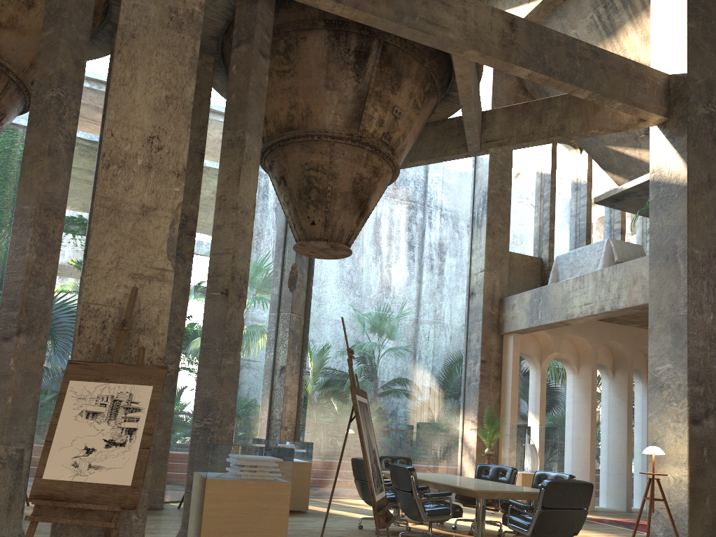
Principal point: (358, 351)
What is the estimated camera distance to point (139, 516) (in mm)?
4493

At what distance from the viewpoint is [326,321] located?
168 feet

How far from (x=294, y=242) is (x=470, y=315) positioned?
390 centimetres

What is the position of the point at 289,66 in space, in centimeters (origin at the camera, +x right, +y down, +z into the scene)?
(-84, -352, 760)

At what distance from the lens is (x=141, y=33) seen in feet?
15.9

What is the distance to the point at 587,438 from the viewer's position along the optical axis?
488 inches

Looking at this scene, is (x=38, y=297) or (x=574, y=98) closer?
(x=38, y=297)

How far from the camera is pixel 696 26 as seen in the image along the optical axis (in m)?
8.29

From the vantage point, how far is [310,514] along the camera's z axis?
28.8 feet

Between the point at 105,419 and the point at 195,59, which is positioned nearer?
the point at 105,419

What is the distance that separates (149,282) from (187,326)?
40.5 meters

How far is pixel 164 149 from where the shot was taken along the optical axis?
482 cm

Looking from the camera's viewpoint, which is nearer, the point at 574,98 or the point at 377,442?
the point at 574,98

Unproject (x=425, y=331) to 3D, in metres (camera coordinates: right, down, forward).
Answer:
(6.06, -1.78, 55.17)

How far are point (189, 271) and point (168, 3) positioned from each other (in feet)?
12.6

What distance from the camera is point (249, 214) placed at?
21.8ft

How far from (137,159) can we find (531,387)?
46.6 meters

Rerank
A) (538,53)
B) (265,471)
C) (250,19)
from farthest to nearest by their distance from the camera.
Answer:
1. (265,471)
2. (538,53)
3. (250,19)

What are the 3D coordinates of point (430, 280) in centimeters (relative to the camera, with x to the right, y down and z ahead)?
(636, -629, 5401)

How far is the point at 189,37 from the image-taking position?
4.98m

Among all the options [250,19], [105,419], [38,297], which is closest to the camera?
[105,419]

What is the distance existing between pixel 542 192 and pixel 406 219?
42.2m

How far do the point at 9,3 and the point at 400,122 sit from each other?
458cm
